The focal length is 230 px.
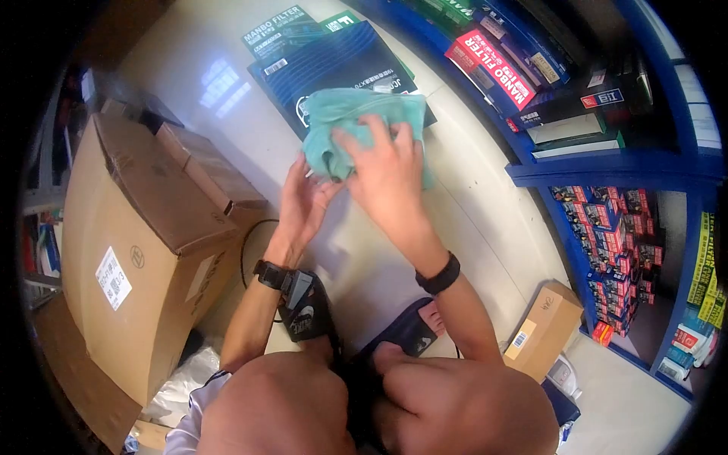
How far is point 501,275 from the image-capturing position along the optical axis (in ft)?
1.96

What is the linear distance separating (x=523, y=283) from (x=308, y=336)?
62.1cm

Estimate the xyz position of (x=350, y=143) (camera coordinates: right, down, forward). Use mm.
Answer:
(-32, -113, 267)

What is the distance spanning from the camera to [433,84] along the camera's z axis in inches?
19.09

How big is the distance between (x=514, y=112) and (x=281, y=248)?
499 mm

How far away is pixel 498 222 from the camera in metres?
0.57

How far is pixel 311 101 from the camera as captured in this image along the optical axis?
288 millimetres

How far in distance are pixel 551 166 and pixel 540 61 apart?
253 millimetres

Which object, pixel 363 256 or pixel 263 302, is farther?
pixel 363 256

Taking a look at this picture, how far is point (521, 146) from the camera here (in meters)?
0.44

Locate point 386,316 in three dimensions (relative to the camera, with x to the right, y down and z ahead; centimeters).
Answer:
(2.4, 19.6, 55.0)

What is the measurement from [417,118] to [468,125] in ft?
0.87

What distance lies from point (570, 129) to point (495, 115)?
18.7cm

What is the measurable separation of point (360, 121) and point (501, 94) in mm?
297

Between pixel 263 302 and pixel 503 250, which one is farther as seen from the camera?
pixel 503 250

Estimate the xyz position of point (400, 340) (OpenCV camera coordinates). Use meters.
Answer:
(0.059, 0.254, 0.534)

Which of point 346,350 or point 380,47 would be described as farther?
point 346,350

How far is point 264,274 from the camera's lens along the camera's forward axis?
32.6cm

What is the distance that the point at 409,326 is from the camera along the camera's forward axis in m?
0.54

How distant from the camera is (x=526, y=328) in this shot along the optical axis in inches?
22.63

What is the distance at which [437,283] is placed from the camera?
0.999 feet
